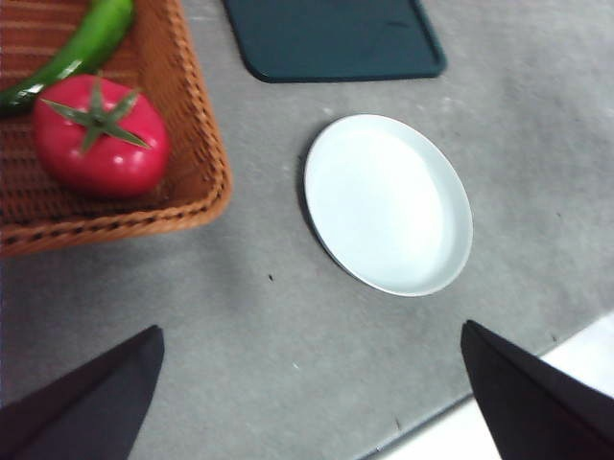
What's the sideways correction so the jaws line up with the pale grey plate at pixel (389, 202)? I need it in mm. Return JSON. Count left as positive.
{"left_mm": -75}
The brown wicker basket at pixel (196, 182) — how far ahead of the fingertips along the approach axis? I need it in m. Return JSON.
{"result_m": 0.205}
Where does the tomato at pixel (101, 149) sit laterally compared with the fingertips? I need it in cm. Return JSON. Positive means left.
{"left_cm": 13.0}
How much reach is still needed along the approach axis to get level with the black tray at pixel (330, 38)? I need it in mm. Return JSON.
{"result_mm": 420}
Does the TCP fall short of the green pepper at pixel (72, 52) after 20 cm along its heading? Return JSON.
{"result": true}
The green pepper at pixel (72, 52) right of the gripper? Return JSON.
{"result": false}
